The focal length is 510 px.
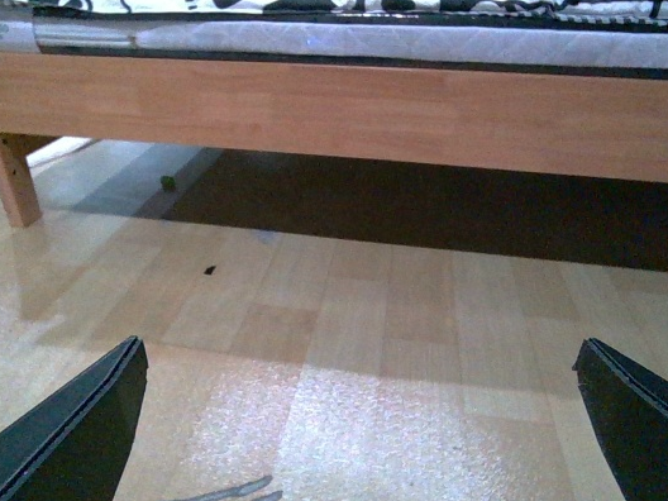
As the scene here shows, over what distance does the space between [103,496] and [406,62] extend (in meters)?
0.886

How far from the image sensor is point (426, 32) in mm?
841

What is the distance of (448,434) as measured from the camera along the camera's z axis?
713 millimetres

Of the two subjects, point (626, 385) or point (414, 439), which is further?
point (414, 439)

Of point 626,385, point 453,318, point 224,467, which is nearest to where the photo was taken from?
point 626,385

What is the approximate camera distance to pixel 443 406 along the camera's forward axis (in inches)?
29.79

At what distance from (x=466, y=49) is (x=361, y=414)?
612mm

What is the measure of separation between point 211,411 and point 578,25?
32.86 inches

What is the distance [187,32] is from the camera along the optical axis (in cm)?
88.8

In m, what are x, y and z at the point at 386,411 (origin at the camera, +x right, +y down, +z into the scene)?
(0.077, 0.237, 0.746)

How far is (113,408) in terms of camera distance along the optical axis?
0.279ft

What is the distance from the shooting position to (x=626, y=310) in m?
0.945

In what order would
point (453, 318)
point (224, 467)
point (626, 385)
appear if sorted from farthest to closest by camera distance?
point (453, 318) > point (224, 467) > point (626, 385)

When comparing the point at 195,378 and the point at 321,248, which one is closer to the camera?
the point at 195,378

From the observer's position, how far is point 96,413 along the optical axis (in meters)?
0.080

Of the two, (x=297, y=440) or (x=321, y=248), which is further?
(x=321, y=248)

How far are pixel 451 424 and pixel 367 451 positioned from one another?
0.132 m

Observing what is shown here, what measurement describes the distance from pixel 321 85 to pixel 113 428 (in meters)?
0.866

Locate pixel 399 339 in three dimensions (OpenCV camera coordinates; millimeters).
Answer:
(112, 154, 876)

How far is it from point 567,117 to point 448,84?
20.7 centimetres

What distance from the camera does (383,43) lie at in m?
0.855

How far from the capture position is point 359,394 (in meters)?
0.773

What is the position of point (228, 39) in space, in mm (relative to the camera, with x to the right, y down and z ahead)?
(-189, -376, 885)
